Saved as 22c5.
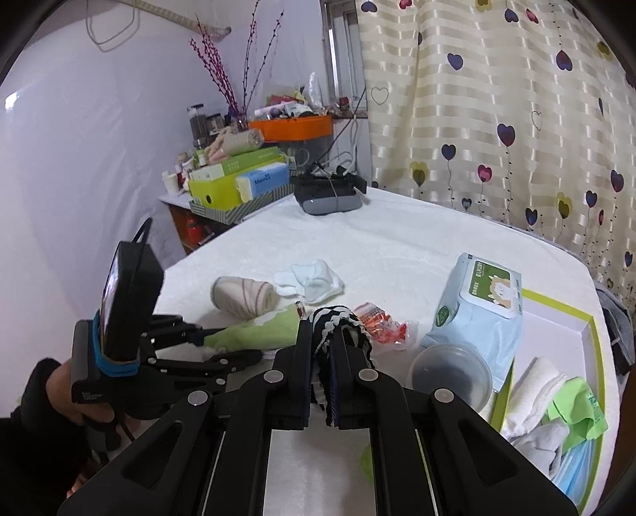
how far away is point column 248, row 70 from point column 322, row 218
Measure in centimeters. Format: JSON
{"answer_cm": 82.8}

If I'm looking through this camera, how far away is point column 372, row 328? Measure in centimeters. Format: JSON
{"answer_cm": 23.8}

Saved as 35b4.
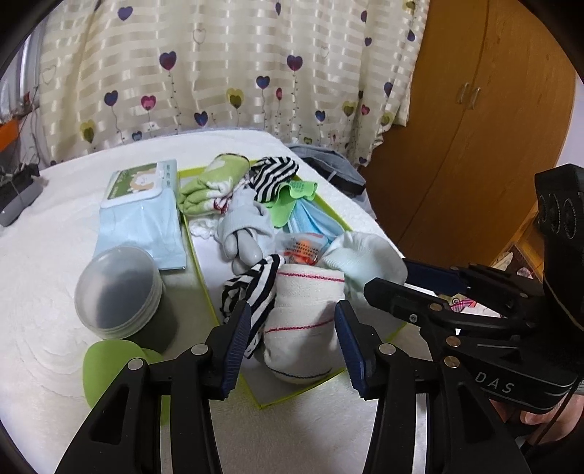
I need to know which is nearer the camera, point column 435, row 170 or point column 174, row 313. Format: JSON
{"answer": "point column 174, row 313"}

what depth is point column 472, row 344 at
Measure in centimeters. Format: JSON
{"answer_cm": 6.4}

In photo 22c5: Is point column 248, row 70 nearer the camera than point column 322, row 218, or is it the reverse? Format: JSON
{"answer": "point column 322, row 218"}

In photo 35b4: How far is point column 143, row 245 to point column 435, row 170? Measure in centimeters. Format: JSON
{"answer_cm": 95.5}

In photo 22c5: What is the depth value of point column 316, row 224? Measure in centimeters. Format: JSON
{"answer_cm": 48.0}

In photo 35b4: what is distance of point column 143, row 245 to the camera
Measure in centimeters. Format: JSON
{"answer_cm": 15.6}

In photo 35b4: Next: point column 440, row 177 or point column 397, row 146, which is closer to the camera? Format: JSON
{"answer": "point column 440, row 177"}

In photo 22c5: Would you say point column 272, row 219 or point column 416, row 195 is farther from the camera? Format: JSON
{"answer": "point column 416, row 195"}

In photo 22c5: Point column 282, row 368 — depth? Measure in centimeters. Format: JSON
{"answer_cm": 8.7}

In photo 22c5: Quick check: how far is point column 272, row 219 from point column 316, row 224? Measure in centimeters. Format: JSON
{"answer_cm": 10.6}

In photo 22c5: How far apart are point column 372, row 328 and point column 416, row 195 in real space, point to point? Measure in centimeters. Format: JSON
{"answer_cm": 54.5}

